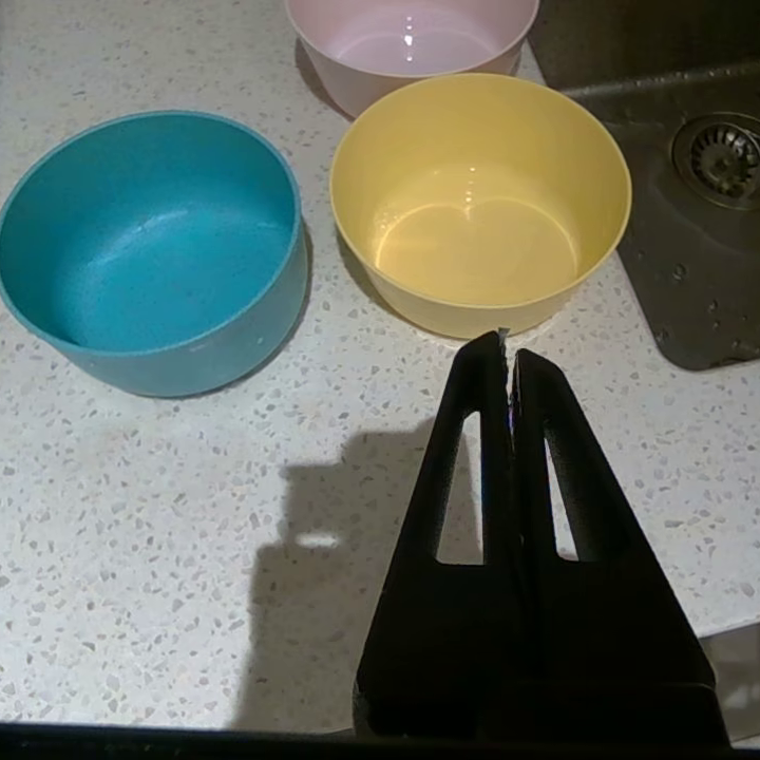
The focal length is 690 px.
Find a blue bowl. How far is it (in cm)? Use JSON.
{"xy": [150, 251], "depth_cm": 31.3}
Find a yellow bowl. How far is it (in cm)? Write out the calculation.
Pixel: (478, 172)
Edges: (375, 103), (574, 288)
Span in pixels = √((574 − 375)² + (288 − 103)²) = 272 px
True span ≈ 12.0 cm
Distance = focal length × true span / span in pixels = 690 × 12.0 / 272 = 30.4 cm
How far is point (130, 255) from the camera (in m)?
0.312
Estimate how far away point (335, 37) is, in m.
0.382
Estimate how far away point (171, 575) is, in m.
0.260
